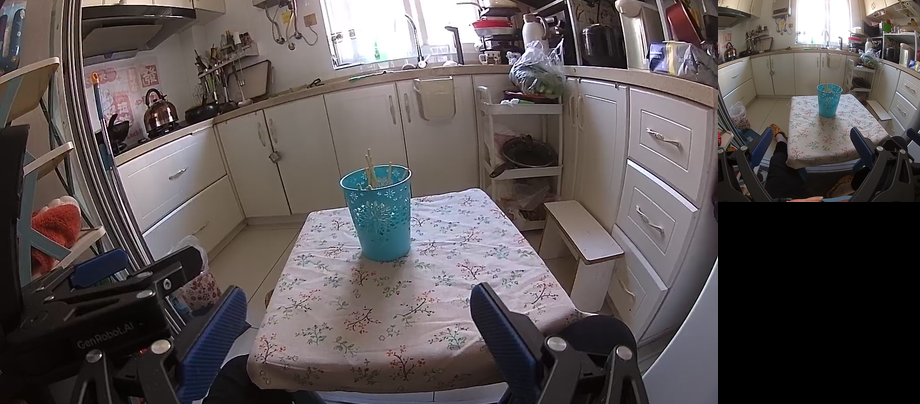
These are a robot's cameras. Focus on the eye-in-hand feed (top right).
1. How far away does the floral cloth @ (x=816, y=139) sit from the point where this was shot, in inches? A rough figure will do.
15in.
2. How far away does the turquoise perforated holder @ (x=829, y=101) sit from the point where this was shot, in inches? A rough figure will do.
19in.
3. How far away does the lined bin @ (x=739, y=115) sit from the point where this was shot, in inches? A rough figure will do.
28in.
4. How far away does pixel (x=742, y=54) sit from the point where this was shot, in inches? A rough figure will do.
42in.
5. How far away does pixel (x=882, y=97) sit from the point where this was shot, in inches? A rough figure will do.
38in.
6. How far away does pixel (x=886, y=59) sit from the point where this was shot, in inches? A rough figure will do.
39in.
